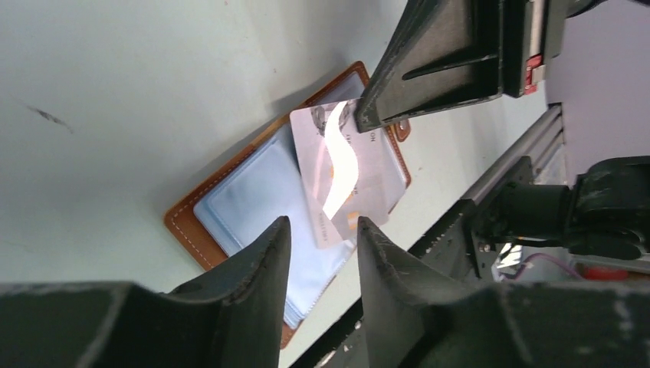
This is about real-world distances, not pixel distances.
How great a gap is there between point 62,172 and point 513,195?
400 mm

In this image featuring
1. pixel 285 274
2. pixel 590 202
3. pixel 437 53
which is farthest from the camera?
pixel 590 202

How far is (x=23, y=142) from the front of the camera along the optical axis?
0.117m

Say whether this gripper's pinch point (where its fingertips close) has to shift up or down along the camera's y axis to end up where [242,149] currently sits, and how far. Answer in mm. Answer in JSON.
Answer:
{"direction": "up", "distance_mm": 37}

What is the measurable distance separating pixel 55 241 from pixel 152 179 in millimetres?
41

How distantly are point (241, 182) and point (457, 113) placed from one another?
25.4 centimetres

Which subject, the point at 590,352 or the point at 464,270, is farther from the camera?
the point at 464,270

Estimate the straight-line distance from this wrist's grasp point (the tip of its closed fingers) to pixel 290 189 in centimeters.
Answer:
4.2

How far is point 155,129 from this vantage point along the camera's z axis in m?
0.146

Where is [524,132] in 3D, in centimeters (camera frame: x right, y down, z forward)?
(28.0, -7.5, 46.3)

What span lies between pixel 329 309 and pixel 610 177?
297mm

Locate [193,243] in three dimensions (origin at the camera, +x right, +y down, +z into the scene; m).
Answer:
(-0.062, 0.027, 0.152)

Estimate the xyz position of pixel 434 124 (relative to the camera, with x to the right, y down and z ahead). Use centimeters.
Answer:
(10.0, -5.6, 30.3)

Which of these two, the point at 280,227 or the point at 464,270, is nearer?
the point at 280,227

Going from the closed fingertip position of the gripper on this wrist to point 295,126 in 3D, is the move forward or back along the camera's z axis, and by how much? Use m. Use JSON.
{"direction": "forward", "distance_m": 0.033}

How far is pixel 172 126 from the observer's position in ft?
0.494

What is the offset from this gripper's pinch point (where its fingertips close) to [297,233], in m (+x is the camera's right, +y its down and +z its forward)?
(-0.015, 0.010, 0.040)

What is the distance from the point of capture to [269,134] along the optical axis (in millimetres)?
182

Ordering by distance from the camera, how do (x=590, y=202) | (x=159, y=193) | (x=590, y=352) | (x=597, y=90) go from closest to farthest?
1. (x=590, y=352)
2. (x=159, y=193)
3. (x=590, y=202)
4. (x=597, y=90)

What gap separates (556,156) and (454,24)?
50.0cm

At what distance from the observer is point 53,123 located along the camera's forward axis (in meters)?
0.122

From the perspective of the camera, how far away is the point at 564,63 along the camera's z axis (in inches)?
21.75

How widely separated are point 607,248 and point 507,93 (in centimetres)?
22.4

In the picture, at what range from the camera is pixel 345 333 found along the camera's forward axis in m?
0.227

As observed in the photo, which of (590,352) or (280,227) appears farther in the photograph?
(280,227)

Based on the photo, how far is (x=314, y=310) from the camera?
209 millimetres

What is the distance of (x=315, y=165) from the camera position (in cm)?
19.0
